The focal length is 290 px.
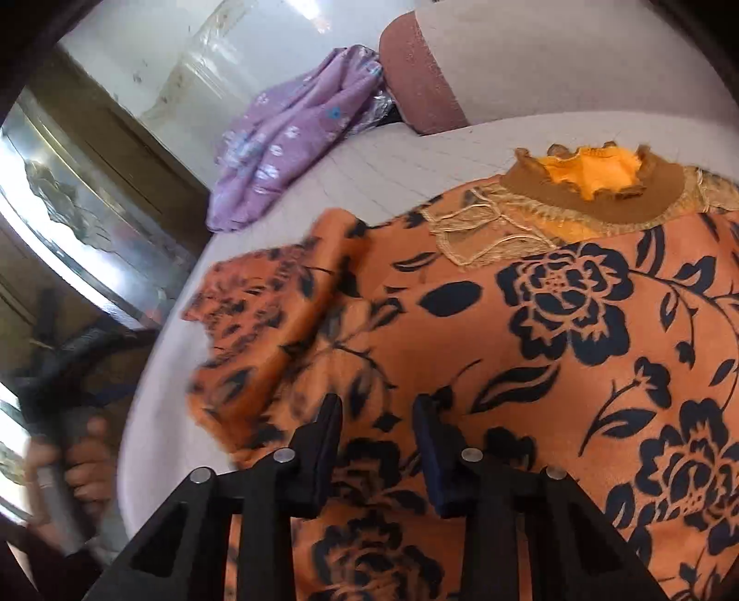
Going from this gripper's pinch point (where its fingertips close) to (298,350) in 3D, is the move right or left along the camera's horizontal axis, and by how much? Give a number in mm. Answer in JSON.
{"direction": "left", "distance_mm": 44}

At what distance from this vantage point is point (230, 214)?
403 mm

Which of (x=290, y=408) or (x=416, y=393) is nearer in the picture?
(x=416, y=393)

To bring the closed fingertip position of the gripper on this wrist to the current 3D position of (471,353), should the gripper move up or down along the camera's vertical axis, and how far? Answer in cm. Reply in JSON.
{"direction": "up", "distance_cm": 2.4}

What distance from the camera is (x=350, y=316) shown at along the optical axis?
0.498 feet

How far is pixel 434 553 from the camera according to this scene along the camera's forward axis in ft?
0.259

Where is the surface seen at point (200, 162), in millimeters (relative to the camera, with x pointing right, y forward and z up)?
(-626, 762, 573)

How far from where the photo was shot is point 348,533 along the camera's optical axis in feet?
0.310

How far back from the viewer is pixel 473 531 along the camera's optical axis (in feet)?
0.164

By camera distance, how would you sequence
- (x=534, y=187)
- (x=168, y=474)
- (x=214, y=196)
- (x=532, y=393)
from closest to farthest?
(x=532, y=393) → (x=534, y=187) → (x=168, y=474) → (x=214, y=196)

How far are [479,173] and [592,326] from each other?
173mm

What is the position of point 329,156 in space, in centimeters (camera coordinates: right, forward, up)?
(-7.1, 38.6, 25.7)

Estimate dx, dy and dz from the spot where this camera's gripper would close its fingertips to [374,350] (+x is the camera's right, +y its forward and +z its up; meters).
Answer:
(-0.001, 0.003, 0.024)

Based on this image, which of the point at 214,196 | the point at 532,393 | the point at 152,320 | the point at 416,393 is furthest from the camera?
the point at 152,320

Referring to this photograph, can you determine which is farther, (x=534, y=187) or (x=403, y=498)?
(x=534, y=187)

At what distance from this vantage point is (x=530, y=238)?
128mm

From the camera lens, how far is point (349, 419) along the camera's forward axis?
12.2 cm

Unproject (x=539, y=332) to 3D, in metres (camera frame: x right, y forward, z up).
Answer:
(0.064, 0.097, -0.004)

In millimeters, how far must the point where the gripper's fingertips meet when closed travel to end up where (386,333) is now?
32

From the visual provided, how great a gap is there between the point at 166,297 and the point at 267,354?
0.879 m

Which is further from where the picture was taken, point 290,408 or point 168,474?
point 168,474

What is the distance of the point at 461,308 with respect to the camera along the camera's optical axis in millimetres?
118

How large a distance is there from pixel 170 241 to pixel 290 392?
942 millimetres

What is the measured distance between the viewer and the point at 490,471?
66 millimetres

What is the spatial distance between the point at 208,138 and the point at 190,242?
1.212 ft

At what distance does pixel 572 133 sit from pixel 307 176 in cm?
36.0

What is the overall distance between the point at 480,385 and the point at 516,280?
0.159 feet
